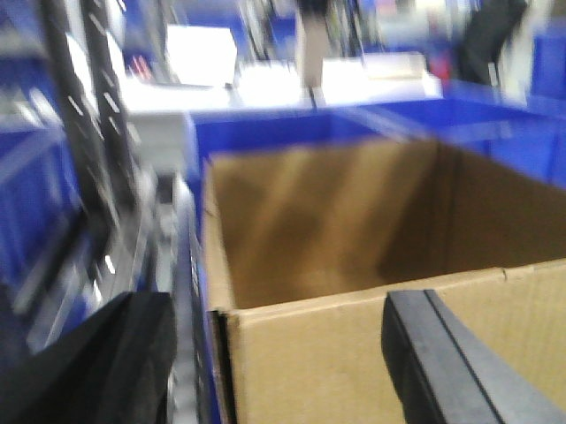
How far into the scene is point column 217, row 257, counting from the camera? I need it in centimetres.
30 centimetres

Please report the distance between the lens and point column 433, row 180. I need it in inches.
23 inches

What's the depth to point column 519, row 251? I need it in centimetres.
45 centimetres

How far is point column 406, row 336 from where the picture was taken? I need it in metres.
0.09 metres

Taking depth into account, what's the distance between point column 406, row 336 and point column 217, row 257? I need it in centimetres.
22 centimetres

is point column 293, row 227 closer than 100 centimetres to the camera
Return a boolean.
true

